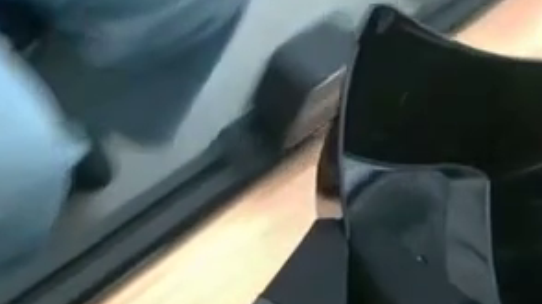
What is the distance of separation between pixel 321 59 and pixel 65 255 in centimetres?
12.6

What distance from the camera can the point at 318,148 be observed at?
297 mm

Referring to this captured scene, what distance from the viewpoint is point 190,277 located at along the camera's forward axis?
0.786ft

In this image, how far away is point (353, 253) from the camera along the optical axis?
0.09 m

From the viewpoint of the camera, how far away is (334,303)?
0.240 feet

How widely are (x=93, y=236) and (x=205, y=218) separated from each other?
48mm

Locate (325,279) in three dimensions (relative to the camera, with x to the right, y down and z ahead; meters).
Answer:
(0.007, 0.017, 0.080)

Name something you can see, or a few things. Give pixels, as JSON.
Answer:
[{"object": "small glossy black square dish", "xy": [502, 198]}]

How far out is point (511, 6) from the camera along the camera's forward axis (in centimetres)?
41.9

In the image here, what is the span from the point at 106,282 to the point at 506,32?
1.012 feet

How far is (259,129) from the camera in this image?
274 mm

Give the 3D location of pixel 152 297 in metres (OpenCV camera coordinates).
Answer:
(-0.046, 0.056, 0.231)

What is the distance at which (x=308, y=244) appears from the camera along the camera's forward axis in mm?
93

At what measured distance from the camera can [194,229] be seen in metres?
0.25
